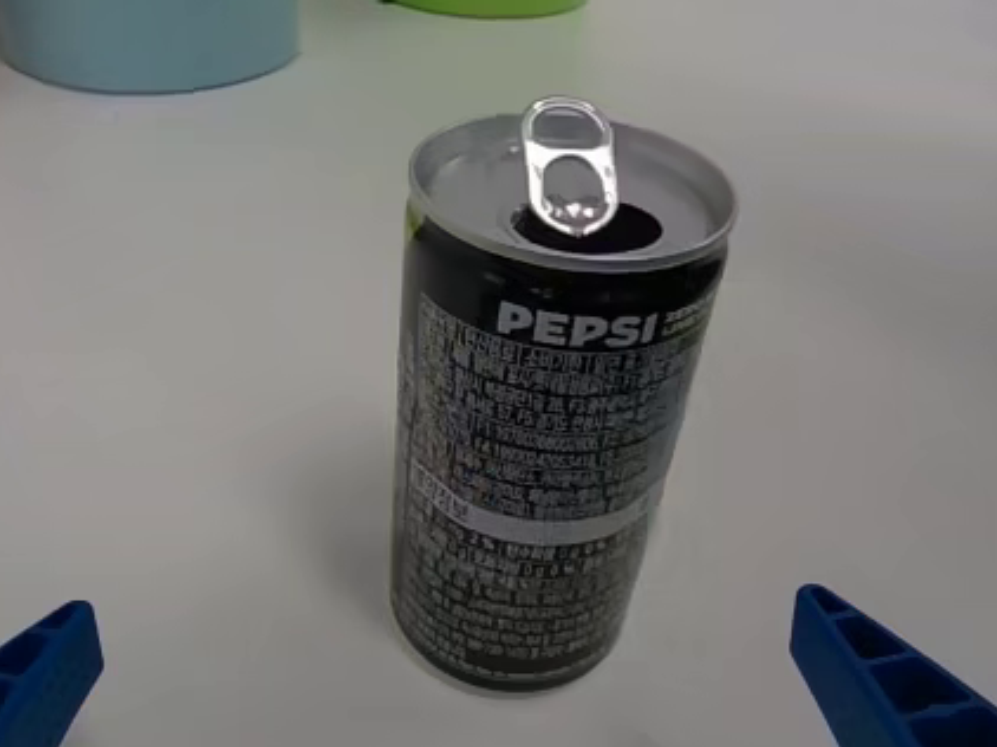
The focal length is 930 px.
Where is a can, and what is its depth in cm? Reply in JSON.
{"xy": [558, 303], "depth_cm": 13.2}
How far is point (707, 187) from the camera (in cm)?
15.2
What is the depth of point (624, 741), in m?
0.182
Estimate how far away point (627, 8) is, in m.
0.595
